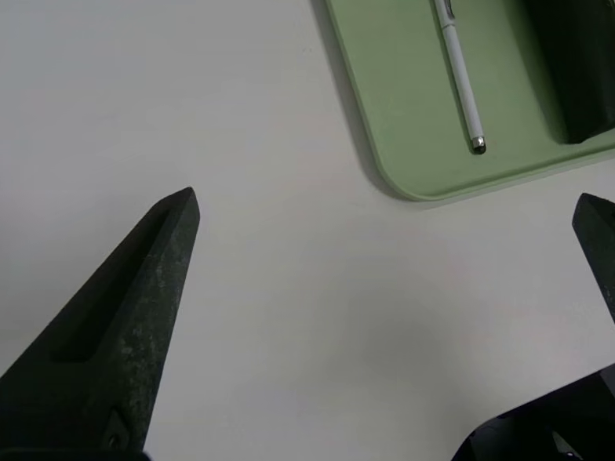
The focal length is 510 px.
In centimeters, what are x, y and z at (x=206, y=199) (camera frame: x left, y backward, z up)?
(5.7, -29.7, 1.8)

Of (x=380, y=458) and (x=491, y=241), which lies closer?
(x=380, y=458)

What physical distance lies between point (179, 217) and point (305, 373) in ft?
0.665

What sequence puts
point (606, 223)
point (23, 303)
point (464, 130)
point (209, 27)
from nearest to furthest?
point (606, 223) < point (23, 303) < point (209, 27) < point (464, 130)

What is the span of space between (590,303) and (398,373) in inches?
5.94

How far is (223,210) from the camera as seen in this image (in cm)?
29.8

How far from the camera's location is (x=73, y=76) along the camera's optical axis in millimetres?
293

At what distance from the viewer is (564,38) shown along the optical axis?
0.333 metres

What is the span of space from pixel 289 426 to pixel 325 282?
83 millimetres

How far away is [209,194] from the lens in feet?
0.978

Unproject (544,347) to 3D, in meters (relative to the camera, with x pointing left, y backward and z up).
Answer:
(-0.159, -0.327, -0.078)

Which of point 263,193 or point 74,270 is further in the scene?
point 263,193

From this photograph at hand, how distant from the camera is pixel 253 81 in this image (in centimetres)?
31.5

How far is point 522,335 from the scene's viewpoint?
32.5cm

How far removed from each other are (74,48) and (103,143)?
0.059 m

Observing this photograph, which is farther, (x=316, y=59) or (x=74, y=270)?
(x=316, y=59)

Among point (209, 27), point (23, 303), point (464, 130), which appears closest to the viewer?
point (23, 303)

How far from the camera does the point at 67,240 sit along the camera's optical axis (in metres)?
0.279

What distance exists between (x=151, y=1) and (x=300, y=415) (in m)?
0.260

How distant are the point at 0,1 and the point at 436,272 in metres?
0.299

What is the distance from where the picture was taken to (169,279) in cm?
10.5

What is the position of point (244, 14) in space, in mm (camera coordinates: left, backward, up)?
(39, -320, 136)

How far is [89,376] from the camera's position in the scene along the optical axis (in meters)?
0.074
